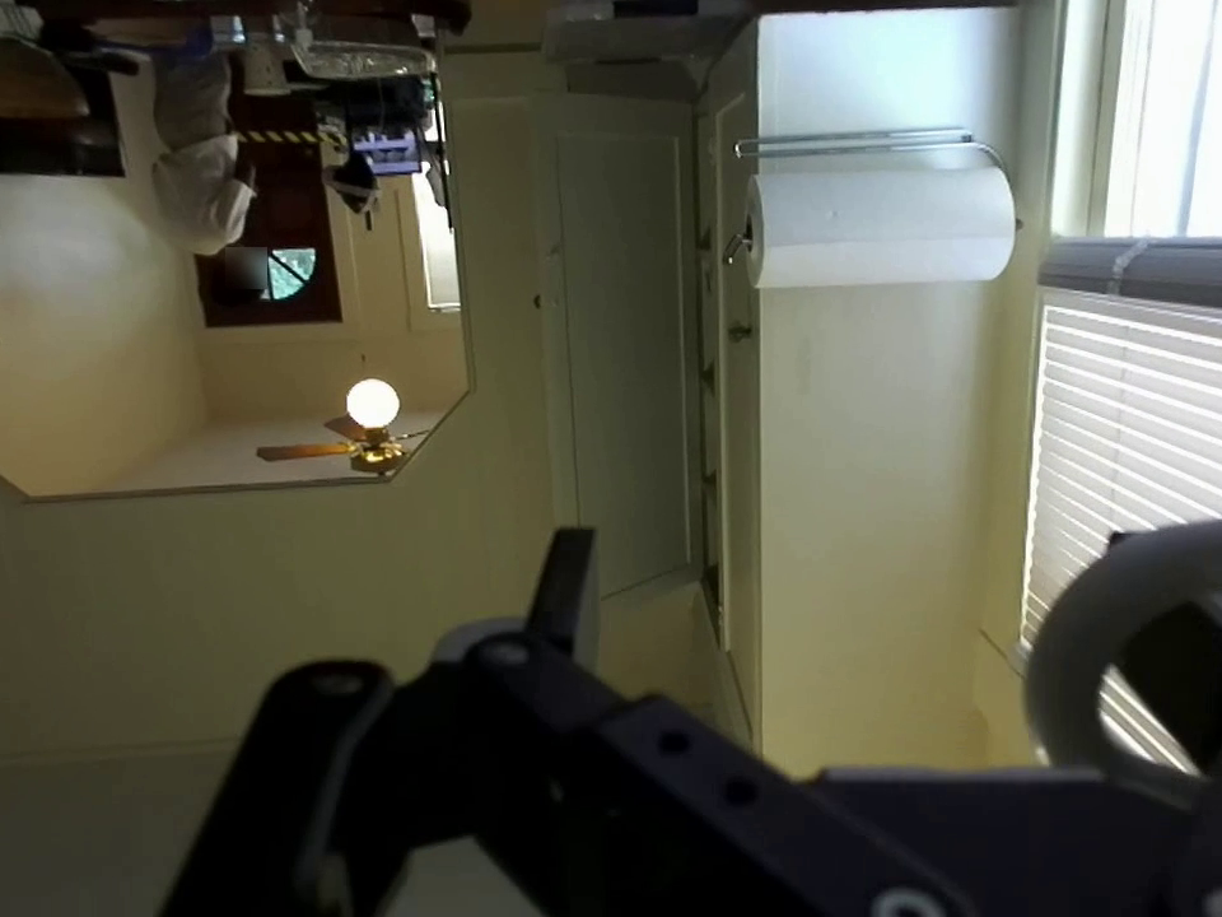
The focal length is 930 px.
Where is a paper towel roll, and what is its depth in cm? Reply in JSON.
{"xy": [850, 227], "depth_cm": 106.2}
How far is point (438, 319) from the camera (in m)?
4.72
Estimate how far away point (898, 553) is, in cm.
131.8
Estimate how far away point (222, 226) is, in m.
4.25
